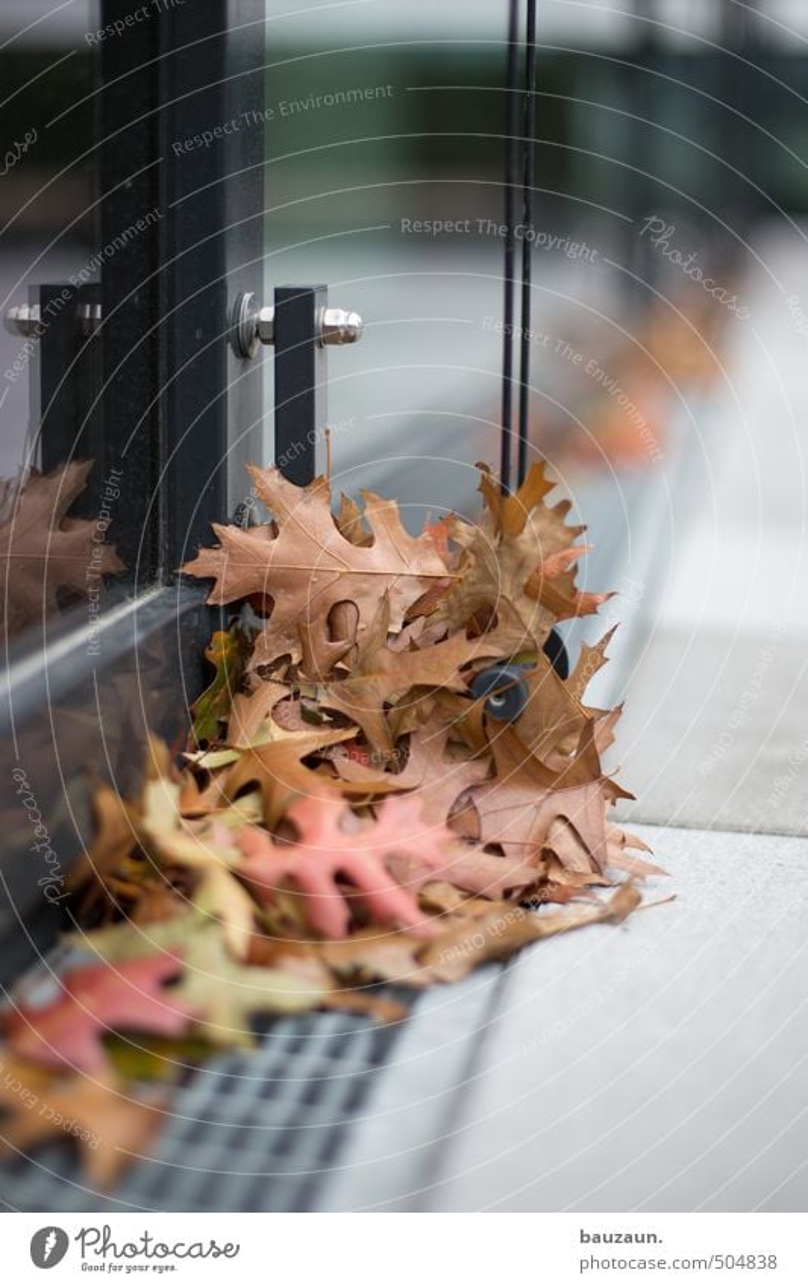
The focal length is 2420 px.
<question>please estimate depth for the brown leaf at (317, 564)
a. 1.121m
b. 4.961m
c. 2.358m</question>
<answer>a</answer>
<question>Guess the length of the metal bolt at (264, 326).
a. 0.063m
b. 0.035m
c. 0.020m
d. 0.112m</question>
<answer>a</answer>
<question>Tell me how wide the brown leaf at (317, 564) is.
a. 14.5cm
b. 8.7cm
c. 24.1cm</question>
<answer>b</answer>
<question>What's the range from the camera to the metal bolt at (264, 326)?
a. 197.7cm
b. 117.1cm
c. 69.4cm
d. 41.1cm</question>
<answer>b</answer>
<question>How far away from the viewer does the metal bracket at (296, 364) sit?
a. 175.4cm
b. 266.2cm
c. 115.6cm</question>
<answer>c</answer>
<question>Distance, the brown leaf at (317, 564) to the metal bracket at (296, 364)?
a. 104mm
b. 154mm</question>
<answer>a</answer>
